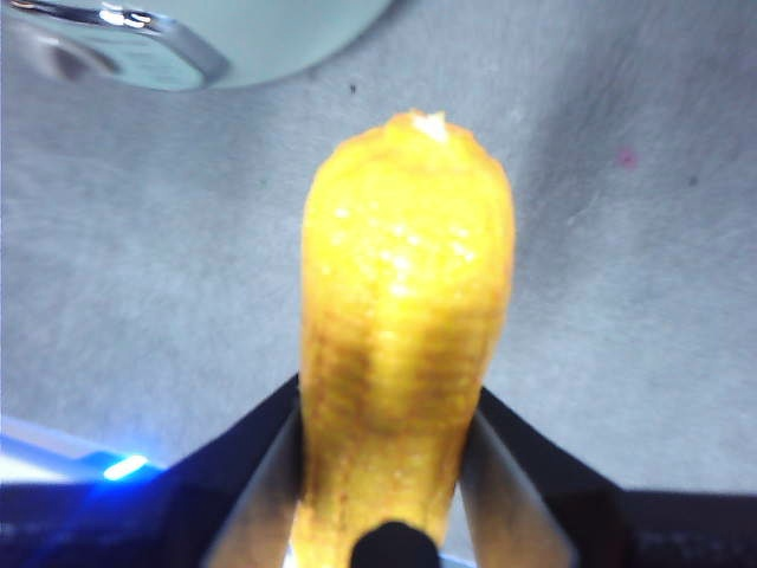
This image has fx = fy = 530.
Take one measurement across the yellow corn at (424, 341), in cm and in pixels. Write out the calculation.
Actual size: about 3.6 cm
Edge pixels: (301, 337), (493, 344)
Size in pixels = sqrt((493 - 301)^2 + (344 - 337)^2) = 192 px
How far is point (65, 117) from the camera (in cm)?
33.5
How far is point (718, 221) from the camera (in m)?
0.301
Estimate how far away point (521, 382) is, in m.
0.319
